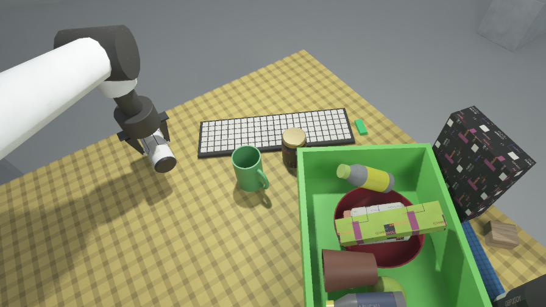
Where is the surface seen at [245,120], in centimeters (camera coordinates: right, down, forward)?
(-8.0, -9.8, 93.1)

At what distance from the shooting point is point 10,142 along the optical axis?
31.8cm

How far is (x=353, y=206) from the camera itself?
0.742 m

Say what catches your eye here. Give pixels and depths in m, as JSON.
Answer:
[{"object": "can", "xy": [159, 152], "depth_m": 0.744}, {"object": "bottle", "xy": [366, 177], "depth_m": 0.664}, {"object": "jar", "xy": [290, 145], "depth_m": 0.762}, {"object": "box", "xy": [477, 161], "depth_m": 0.616}]

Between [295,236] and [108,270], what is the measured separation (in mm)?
425

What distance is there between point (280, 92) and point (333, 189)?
38.3 cm

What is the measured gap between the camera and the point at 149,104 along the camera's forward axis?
67.9cm

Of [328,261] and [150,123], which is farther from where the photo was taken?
[150,123]

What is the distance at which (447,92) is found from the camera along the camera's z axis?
6.018 feet

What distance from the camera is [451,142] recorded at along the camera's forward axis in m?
0.666

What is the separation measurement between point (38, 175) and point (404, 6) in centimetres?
254.1

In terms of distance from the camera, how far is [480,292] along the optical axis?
1.730 feet

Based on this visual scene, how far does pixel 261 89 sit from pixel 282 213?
446 millimetres

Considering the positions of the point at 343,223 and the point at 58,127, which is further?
the point at 58,127

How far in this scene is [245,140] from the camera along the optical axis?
88.5 cm

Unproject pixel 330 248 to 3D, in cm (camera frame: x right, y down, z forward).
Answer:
(12.8, 21.2, 70.3)

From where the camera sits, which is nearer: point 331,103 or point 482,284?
point 482,284

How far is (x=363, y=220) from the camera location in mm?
609
